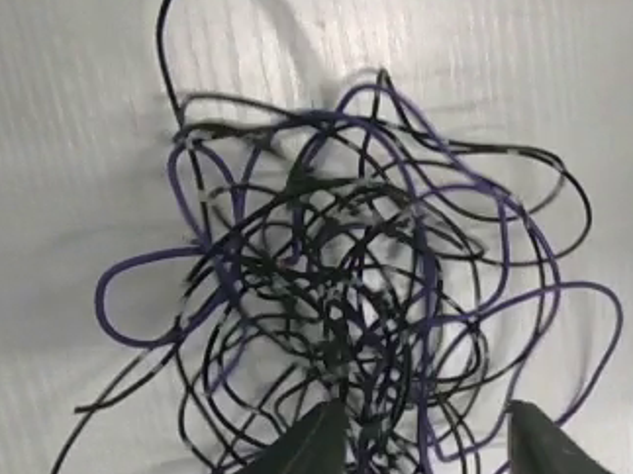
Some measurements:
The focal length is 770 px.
What is the depth value of the wad located at (351, 300)?
21.1 centimetres.

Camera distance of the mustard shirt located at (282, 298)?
Not visible.

